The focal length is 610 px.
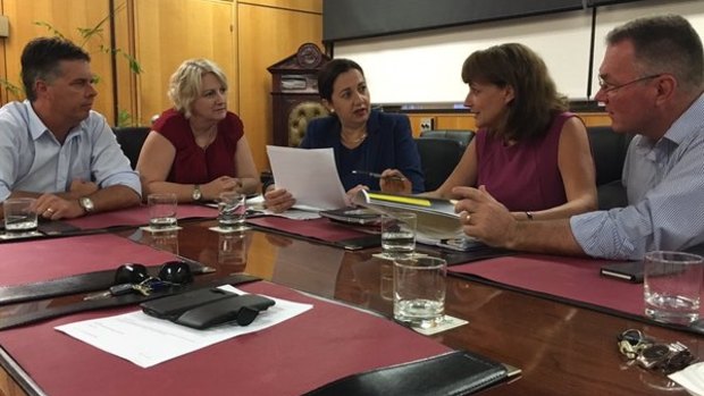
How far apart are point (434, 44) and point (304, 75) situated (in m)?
1.24

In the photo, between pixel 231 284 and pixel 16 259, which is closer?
pixel 231 284

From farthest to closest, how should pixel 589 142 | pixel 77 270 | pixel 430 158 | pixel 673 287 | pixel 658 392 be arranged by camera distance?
pixel 430 158 → pixel 589 142 → pixel 77 270 → pixel 673 287 → pixel 658 392

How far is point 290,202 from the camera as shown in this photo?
2.05m

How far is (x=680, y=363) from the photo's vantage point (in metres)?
0.75

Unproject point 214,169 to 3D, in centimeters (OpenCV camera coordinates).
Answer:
(-62, -13, 273)

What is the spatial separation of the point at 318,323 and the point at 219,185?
1.56 metres

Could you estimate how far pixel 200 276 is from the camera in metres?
1.20

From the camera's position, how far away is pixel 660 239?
1326 mm

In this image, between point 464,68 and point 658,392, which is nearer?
point 658,392

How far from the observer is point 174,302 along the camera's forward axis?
91 cm

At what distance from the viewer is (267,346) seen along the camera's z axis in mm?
792

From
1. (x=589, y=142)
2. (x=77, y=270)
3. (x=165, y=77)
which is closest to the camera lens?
(x=77, y=270)

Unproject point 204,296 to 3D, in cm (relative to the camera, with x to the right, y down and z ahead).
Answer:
(-23, 15, 94)

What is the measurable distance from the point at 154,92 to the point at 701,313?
5.06 m

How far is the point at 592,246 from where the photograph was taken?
1339mm

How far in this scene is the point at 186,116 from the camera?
8.92 ft

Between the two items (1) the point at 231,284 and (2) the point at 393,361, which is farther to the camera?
(1) the point at 231,284

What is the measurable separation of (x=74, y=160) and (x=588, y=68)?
3303mm

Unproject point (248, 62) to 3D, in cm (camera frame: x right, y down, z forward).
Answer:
(-100, -131, 588)

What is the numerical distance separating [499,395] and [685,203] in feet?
2.85

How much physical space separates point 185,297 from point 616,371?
610 mm

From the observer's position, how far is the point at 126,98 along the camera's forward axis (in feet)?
17.0
